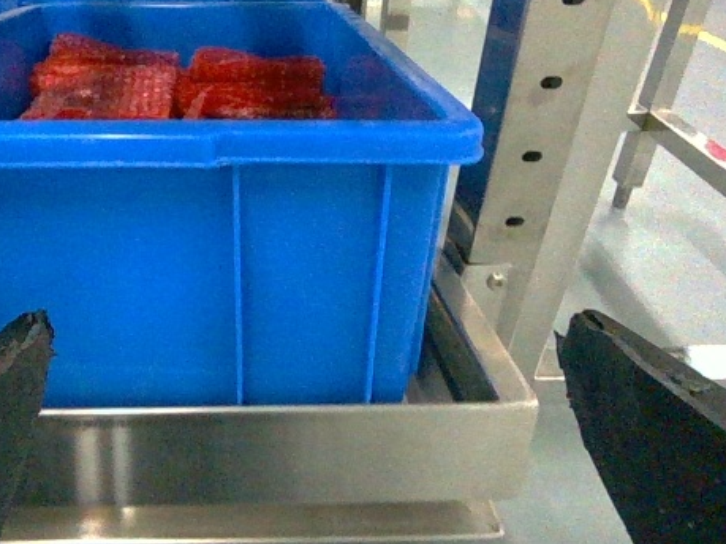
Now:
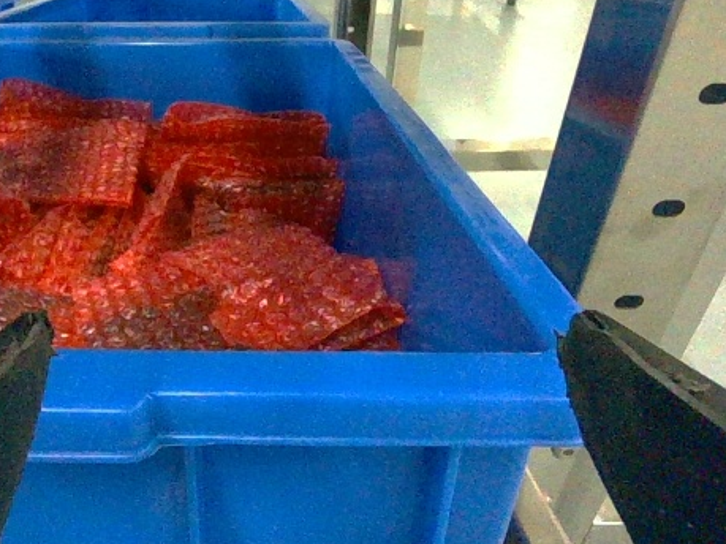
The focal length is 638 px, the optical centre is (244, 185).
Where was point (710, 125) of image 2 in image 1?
[573, 20]
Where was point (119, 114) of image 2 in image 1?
[153, 61]
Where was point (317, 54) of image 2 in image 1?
[316, 14]
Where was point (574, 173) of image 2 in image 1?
[492, 73]
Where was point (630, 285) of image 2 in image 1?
[531, 142]
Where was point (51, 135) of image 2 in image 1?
[98, 75]
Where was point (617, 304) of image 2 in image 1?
[524, 158]
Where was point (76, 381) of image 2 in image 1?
[174, 130]
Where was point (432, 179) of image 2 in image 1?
[392, 67]
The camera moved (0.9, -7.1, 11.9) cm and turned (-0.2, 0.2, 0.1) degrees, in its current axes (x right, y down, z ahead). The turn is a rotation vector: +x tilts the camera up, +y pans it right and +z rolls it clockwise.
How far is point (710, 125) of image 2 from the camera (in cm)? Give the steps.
Match in image 1: (573, 20)
Lens distortion: small
Corrected for the turn = (573, 20) rotated by (0.2, -0.2, -0.1) degrees = (570, 17)
Disparity in x = 570 - 710 = -140 px
Pixels from centre = 570 - 244 = 326 px
Depth = (focal length * move right - pixels from centre * move ahead) / disparity = (638 * 0.9 - 326 * 11.9) / (-140) = (574.2 - 3879.4) / (-140) = -3305.2 / (-140) = 23.6 cm
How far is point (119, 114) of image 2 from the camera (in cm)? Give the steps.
Match in image 1: (153, 61)
Lens distortion: small
Corrected for the turn = (153, 61) rotated by (0.2, -0.2, -0.1) degrees = (150, 59)
Disparity in y = 59 - 114 = -55 px
Pixels from centre = 59 - 185 = -126 px
Depth = (focal length * move down - pixels from centre * move ahead) / disparity = (638 * (-7.1) - (-126) * 11.9) / (-55) = (-4529.8 - (-1499.4)) / (-55) = -3030.4 / (-55) = 55.1 cm
